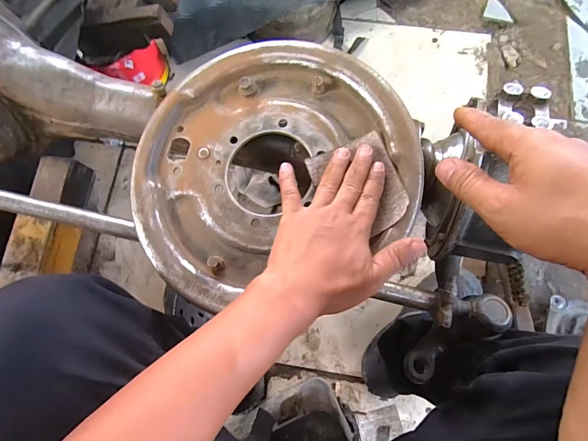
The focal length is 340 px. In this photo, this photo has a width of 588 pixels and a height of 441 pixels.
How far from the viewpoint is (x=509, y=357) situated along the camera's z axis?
0.31 m

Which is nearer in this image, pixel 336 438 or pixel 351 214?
pixel 351 214

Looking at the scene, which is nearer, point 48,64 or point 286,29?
point 48,64

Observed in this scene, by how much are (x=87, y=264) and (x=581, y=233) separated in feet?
2.59

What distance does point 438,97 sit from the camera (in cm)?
76.8

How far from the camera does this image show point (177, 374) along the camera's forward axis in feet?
0.72

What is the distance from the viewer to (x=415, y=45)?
783 millimetres

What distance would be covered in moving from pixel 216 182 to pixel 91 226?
0.14 metres

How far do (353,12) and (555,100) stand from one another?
0.49 meters

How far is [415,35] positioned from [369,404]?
2.615 ft

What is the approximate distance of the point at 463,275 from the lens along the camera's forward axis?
640 mm

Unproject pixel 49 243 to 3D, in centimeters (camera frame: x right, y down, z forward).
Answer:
(-39.4, 3.8, 55.7)

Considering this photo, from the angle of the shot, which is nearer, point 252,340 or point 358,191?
point 252,340

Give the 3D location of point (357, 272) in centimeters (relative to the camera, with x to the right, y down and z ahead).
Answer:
(5.2, 4.3, 28.1)

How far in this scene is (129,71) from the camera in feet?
2.23

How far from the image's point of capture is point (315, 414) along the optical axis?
0.45 metres

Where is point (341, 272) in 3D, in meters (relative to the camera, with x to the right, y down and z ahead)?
(0.038, 0.042, 0.276)

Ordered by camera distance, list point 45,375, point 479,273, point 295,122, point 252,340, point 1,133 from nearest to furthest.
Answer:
point 252,340 → point 45,375 → point 295,122 → point 1,133 → point 479,273

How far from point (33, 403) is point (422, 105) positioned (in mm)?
814

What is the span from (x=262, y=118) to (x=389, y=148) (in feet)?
0.46

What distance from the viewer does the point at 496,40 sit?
0.77 metres

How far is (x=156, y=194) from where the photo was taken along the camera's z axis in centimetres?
36.9

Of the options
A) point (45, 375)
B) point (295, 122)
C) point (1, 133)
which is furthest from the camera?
point (1, 133)
